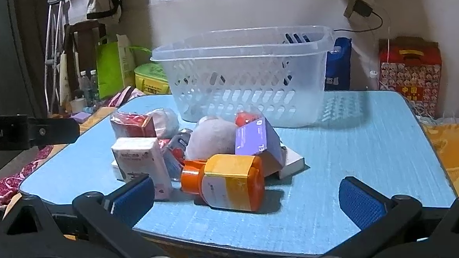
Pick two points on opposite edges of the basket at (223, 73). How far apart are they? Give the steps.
Physical span ≈ 24.7 cm
Edge pixels: (166, 76), (324, 76)
Span in the image = 324 − 166 = 158 px
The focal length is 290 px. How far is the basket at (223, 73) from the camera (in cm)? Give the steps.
Distance = focal length × physical span / span in the image = 290 × 24.7 / 158 = 45.3 cm
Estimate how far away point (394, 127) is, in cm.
38.9
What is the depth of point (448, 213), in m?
0.069
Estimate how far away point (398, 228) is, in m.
0.068
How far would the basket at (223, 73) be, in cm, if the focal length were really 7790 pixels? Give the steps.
Distance = focal length × physical span / span in the image = 7790 × 24.7 / 158 = 1217.8 cm
